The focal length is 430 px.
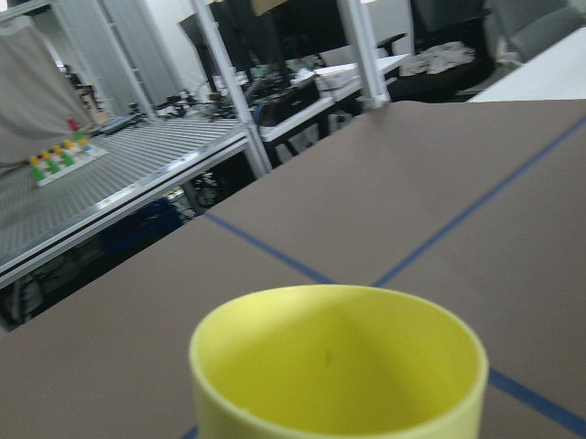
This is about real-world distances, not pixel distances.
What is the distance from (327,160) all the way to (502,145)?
26.8cm

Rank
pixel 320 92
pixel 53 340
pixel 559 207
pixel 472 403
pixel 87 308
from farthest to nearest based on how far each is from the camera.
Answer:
pixel 320 92 > pixel 87 308 > pixel 53 340 > pixel 559 207 > pixel 472 403

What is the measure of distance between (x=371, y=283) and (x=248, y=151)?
0.988m

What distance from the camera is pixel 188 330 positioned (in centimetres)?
43.6

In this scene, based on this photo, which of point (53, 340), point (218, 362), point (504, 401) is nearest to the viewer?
point (218, 362)

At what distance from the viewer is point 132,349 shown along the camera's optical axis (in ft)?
1.461

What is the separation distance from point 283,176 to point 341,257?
0.302 meters

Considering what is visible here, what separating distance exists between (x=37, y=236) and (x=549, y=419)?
3.998 feet

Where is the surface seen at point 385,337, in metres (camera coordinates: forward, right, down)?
(0.152, 0.033, 0.041)

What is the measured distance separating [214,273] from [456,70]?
203.9 cm

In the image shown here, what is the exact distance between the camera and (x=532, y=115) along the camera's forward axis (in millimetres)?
551

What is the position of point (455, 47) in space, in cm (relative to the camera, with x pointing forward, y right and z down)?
(226.8, 86.4, -93.4)

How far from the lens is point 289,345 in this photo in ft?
0.518

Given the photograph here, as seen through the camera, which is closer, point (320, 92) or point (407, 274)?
point (407, 274)

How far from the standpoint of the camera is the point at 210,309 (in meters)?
0.453

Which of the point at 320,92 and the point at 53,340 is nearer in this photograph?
the point at 53,340

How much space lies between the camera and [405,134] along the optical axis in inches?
26.16

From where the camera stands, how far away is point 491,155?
504 mm

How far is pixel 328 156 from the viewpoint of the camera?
2.333ft

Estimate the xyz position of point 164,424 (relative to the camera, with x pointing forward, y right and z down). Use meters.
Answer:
(0.336, -0.102, 0.161)

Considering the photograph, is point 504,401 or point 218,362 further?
point 504,401

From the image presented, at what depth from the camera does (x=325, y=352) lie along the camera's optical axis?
15.9 cm

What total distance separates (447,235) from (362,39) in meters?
0.473
